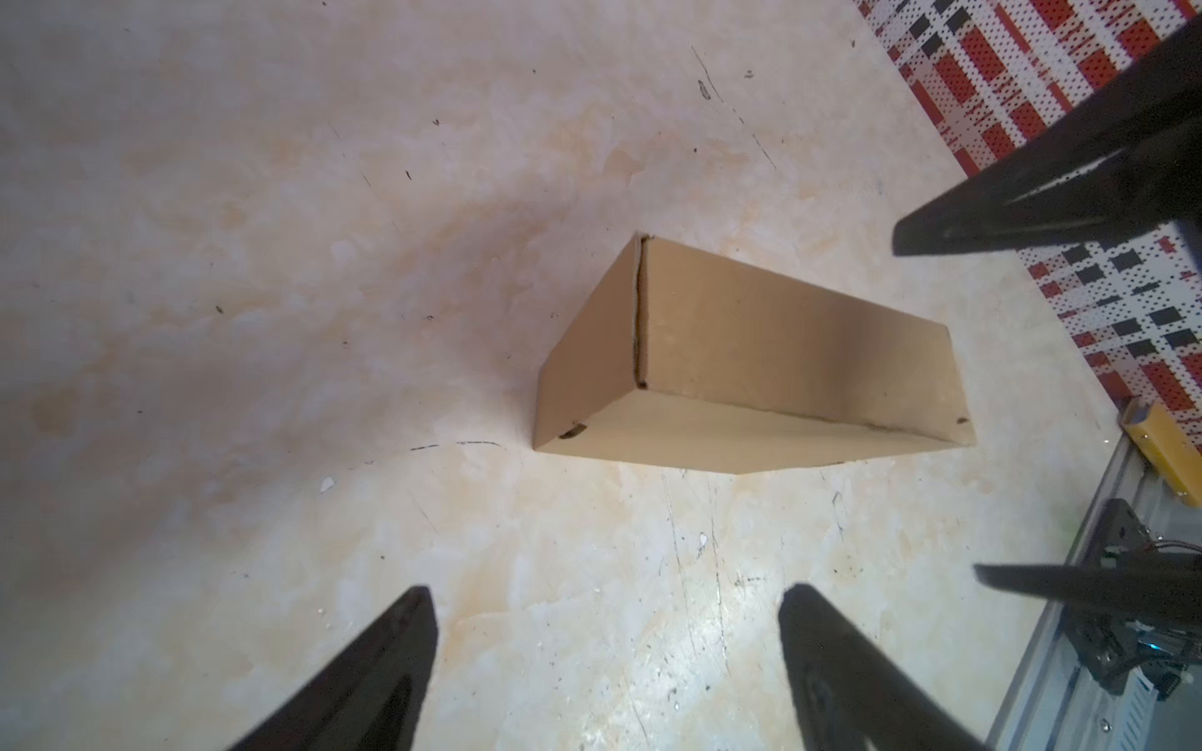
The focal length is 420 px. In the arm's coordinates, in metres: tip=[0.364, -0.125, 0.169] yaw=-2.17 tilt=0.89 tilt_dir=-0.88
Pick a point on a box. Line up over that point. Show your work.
Box: at (780, 345)
Where the gripper would land: (509, 577)
Gap right in the image ≈ 0.065 m
Gap up in the image ≈ 0.073 m
Image right, in the arm's axes = (cos(yaw), sin(yaw)) = (cos(-2.17), sin(-2.17)) = (-0.564, -0.826)
Image up, in the arm's axes = (-sin(yaw), cos(yaw)) = (0.826, -0.564)
Move = gap right * image right + gap up * image up = 0.065 * (-0.564, -0.826) + 0.073 * (0.826, -0.564) = (0.024, -0.095) m
Target = tip + move = (0.364, -0.125) + (0.024, -0.095) = (0.388, -0.220) m
Length of the move = sqrt(0.024^2 + (-0.095)^2) = 0.098 m
Already lined up (within 0.02 m)? 0.098 >= 0.02, so no
